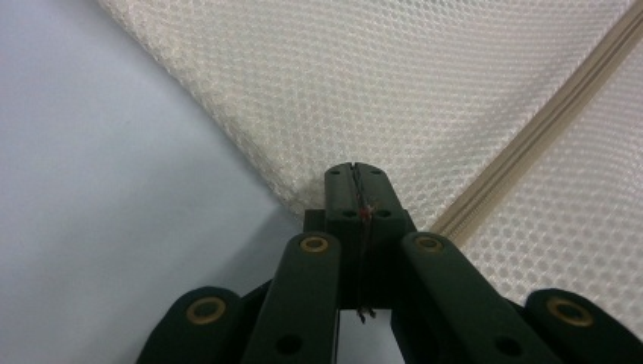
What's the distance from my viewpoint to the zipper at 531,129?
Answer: Approximately 120 mm
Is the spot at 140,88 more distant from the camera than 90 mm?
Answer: Yes
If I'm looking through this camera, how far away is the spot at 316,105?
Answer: Approximately 125 mm
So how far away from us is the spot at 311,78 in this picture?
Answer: Approximately 129 mm
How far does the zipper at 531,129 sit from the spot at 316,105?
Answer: Approximately 80 mm
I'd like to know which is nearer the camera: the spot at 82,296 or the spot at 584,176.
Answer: The spot at 82,296
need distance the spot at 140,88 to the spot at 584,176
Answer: Approximately 173 mm
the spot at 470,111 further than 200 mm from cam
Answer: No
